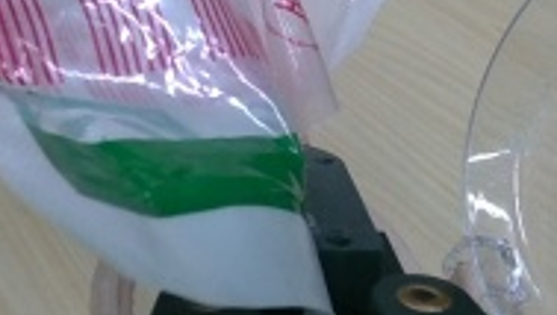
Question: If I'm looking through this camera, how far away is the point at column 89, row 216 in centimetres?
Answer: 7.4 centimetres

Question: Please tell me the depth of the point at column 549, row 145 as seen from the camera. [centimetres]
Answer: 15.2 centimetres

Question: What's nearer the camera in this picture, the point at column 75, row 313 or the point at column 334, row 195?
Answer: The point at column 334, row 195

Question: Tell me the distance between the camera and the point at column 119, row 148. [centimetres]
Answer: 7.7 centimetres

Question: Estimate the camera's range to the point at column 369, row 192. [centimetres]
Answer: 29.9 centimetres

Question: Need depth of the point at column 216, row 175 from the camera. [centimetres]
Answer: 7.8 centimetres

